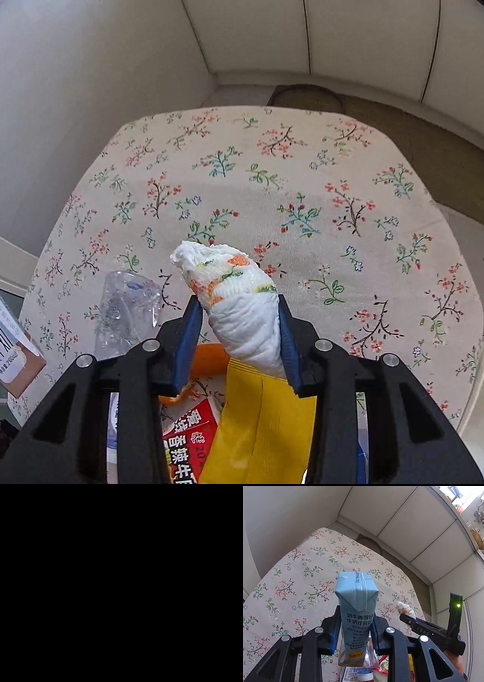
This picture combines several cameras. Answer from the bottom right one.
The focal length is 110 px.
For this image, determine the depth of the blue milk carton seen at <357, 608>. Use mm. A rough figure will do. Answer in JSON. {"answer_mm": 84}
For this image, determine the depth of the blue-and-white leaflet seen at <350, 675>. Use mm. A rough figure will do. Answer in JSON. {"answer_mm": 186}
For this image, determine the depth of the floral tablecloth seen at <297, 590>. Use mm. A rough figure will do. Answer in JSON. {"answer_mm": 239}
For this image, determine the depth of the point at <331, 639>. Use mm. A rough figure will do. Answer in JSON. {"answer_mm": 72}
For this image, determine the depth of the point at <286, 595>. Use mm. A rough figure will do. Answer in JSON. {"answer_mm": 217}
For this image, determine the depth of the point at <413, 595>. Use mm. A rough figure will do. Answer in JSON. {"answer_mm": 471}
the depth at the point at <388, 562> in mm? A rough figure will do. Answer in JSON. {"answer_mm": 469}
